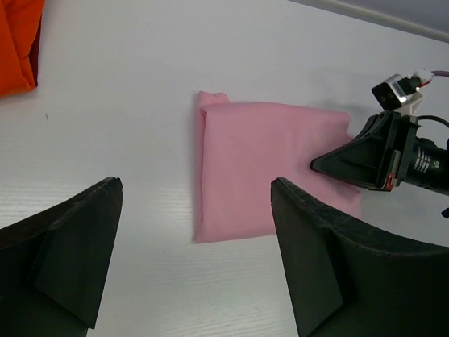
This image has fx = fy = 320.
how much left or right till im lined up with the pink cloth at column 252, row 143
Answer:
Right 6.2cm.
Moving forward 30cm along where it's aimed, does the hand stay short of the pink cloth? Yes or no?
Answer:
No.
